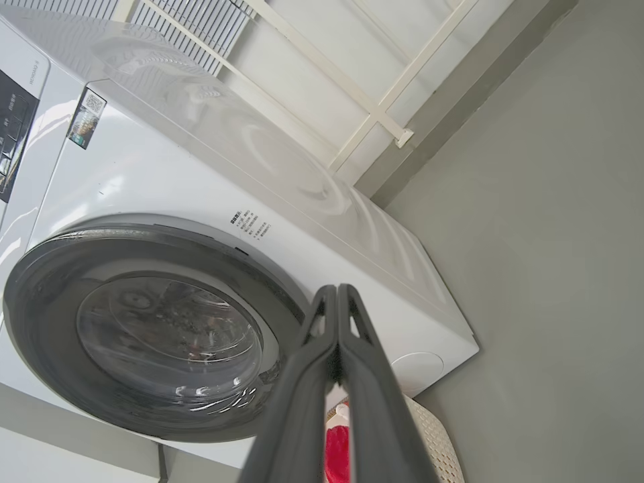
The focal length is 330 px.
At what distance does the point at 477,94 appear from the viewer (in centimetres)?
110.9

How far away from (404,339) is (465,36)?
1235 mm

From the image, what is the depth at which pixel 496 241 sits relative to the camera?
2.357 ft

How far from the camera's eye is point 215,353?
61.2cm

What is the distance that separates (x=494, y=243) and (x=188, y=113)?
642 mm

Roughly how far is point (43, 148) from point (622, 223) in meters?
0.810

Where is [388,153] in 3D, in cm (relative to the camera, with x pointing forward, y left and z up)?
(137.0, -26.7, 35.7)

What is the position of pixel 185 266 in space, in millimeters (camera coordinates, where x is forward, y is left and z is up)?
(428, 178, -33)

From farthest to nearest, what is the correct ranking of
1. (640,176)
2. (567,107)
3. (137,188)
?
(567,107)
(640,176)
(137,188)

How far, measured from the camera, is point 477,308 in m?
0.657

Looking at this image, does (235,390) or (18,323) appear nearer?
(18,323)

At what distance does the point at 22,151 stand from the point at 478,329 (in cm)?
74.4

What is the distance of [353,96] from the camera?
4.047ft

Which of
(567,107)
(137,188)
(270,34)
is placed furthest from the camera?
(270,34)

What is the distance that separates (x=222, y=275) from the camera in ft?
1.419

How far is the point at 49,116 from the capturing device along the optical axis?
14.67 inches

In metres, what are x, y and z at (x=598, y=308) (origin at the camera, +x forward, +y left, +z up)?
(0.462, -0.402, -0.097)

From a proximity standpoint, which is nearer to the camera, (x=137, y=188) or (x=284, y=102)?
(x=137, y=188)

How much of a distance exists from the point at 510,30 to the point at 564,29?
16.6cm

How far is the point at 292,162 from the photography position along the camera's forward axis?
0.660 metres

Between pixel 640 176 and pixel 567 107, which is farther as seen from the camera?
pixel 567 107

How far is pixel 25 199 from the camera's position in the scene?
1.368 ft

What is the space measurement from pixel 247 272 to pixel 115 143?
210mm
